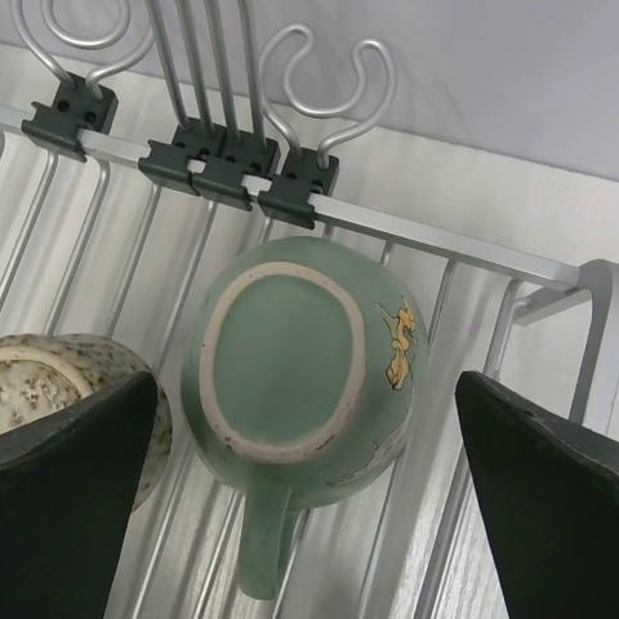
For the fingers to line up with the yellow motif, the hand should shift 0.028 m to the right.
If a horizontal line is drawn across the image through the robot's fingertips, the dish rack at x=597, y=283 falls above it.
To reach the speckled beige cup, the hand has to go left.
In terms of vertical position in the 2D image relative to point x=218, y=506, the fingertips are further up.
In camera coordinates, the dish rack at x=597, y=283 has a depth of 0.144 m.
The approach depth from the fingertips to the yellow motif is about 0.012 m.
